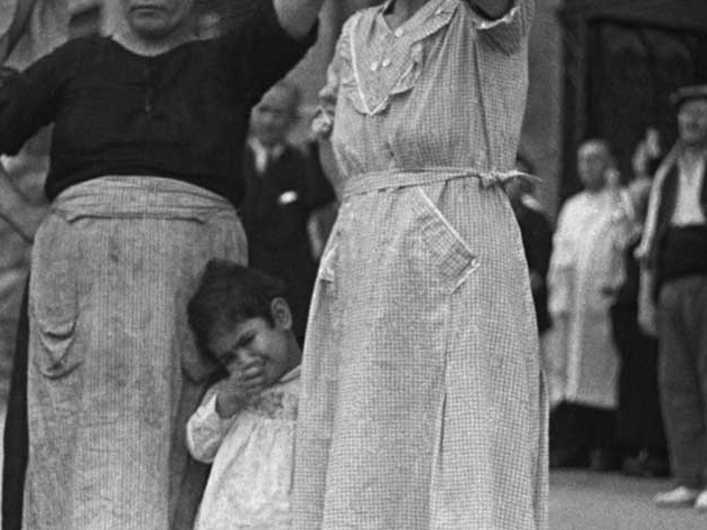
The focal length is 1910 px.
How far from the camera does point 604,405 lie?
1079 cm

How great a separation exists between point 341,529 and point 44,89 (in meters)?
1.29

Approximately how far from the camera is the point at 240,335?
13.1ft

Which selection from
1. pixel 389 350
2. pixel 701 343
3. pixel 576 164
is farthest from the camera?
pixel 576 164

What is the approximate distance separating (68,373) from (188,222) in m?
0.41

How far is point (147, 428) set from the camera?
13.2 ft

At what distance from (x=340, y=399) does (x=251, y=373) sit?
0.42m

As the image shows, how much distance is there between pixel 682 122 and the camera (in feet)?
29.4

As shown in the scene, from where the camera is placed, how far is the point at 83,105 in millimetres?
4142

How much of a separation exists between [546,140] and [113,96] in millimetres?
8004

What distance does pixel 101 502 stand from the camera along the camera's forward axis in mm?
3994

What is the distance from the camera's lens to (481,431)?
3.48 metres

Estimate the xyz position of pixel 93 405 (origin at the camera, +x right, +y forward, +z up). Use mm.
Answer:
(-550, 4037, -297)

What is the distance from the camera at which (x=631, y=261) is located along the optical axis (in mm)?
10525

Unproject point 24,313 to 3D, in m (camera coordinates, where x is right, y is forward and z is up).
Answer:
(-0.74, 4.29, -0.11)

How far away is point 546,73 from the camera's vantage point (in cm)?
1189

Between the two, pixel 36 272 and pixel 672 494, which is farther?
pixel 672 494

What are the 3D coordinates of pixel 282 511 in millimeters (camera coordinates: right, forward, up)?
(-144, 3910, -503)

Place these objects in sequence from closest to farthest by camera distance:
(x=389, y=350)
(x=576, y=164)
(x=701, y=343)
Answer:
(x=389, y=350) < (x=701, y=343) < (x=576, y=164)

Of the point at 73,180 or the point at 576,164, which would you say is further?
the point at 576,164

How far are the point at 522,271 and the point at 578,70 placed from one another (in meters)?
8.24

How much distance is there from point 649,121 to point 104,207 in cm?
783

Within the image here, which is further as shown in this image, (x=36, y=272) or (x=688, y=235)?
(x=688, y=235)
